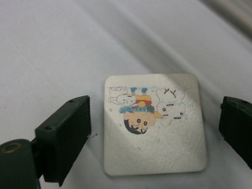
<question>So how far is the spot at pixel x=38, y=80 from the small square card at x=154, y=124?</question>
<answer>8.0 centimeters.</answer>
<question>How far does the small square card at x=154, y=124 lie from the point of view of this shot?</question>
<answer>9.9 centimeters.</answer>
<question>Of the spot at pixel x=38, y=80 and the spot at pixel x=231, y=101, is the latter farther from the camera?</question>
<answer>No.</answer>
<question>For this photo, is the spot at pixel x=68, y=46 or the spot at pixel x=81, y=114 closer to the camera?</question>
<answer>The spot at pixel x=81, y=114.</answer>
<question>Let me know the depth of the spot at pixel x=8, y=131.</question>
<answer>10.8 centimeters.</answer>
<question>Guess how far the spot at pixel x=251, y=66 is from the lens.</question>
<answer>11.2 centimeters.</answer>
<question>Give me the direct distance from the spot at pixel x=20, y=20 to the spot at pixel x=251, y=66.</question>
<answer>16.6 centimeters.</answer>
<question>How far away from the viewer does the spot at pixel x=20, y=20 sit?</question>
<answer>12.7 centimeters.</answer>
